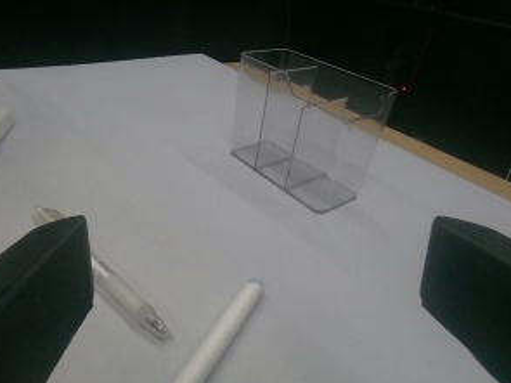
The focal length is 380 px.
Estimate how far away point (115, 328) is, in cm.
20.9
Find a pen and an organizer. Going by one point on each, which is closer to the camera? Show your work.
Pen: at (108, 279), depth ≈ 23.5 cm
Organizer: at (312, 111), depth ≈ 29.3 cm
Compare the depths: 23.5 < 29.3
Closer to the camera: pen
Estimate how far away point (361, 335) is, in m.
0.224
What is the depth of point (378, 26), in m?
1.531
